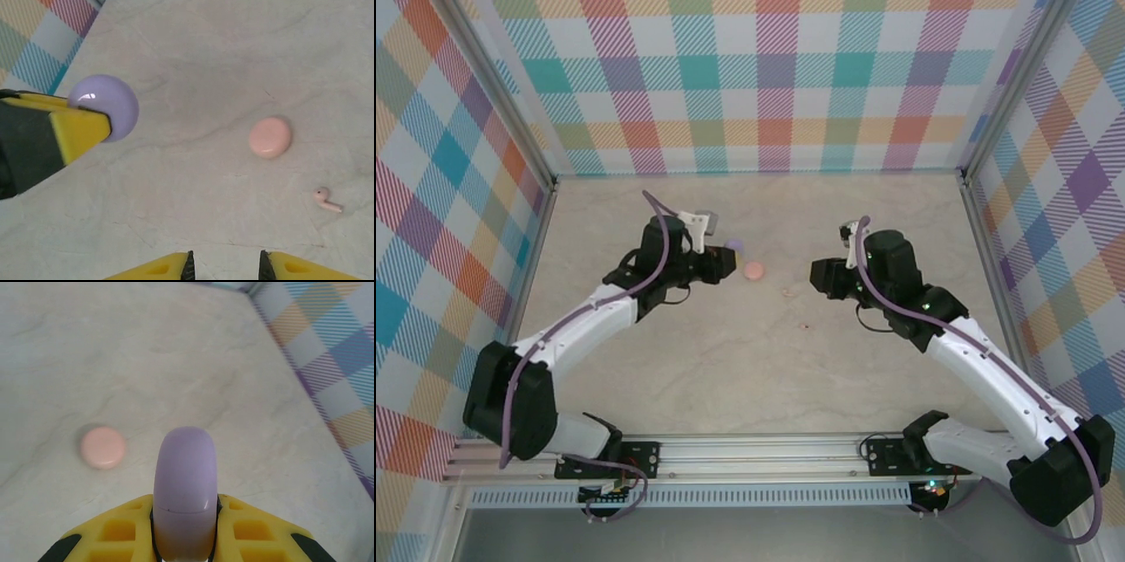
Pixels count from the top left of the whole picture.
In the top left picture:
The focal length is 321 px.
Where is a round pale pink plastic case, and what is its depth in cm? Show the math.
Pixel: (269, 137)
Edges: (249, 138), (291, 138)
Size in pixels = 291 - 249 = 42 px
True size ≈ 4.8 cm
Distance from the camera = focal length * true size / size in pixels = 321 * 4.8 / 42 = 36.7 cm
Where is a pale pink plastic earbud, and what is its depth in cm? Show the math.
Pixel: (325, 197)
Edges: (316, 189), (336, 212)
Size in pixels = sqrt((336 - 316)^2 + (212 - 189)^2) = 30 px
True size ≈ 2.9 cm
Distance from the camera = focal length * true size / size in pixels = 321 * 2.9 / 30 = 31.0 cm
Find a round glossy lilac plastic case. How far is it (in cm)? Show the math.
Pixel: (104, 107)
Edges: (83, 79), (132, 130)
Size in pixels = sqrt((132 - 83)^2 + (130 - 79)^2) = 71 px
True size ≈ 4.8 cm
Distance from the camera = focal length * true size / size in pixels = 321 * 4.8 / 71 = 21.7 cm
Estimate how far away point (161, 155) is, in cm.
46.2
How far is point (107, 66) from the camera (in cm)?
63.8
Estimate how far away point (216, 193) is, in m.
0.39
